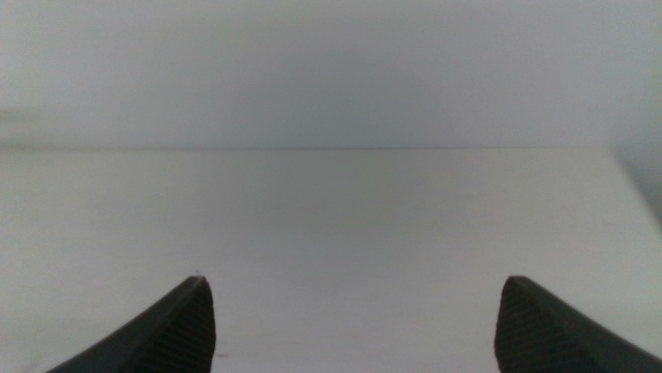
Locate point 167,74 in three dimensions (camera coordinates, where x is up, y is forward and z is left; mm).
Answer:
(154, 631, 211)

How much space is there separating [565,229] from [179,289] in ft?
1.466

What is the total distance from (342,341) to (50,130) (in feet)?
1.944

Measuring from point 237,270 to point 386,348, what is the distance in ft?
0.536

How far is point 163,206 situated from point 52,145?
303mm

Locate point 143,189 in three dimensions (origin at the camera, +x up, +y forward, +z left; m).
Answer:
(0.000, 0.593, 0.229)

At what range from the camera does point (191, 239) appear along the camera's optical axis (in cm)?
49.4

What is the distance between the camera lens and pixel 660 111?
55.5cm

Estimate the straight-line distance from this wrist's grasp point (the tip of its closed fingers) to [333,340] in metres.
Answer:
0.263

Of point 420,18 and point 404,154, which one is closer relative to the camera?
point 420,18

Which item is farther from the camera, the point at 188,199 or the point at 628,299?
the point at 188,199

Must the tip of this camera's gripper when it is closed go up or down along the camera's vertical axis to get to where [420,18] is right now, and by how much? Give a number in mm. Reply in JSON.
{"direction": "up", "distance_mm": 228}

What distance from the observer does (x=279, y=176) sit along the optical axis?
596 mm

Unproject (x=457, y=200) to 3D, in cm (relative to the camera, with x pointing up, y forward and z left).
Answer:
(-1.3, 52.1, -14.9)

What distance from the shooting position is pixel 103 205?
0.568 metres

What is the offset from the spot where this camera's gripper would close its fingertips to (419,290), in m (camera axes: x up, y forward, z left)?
(-0.056, 0.287, -0.075)

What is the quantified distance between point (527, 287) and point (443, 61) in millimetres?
499

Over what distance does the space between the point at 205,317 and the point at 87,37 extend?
627 mm

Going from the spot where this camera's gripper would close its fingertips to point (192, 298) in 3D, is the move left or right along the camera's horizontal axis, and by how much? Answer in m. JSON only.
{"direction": "left", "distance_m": 0.037}

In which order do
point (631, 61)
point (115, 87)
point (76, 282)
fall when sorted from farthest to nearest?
point (115, 87), point (631, 61), point (76, 282)

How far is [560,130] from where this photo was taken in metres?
0.588

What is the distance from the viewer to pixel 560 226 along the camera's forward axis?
0.467 metres

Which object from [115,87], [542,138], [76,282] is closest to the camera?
[76,282]

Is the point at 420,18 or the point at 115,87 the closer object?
the point at 420,18

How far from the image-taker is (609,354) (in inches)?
3.12

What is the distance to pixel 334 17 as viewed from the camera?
554 mm

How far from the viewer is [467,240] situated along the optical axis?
459 millimetres
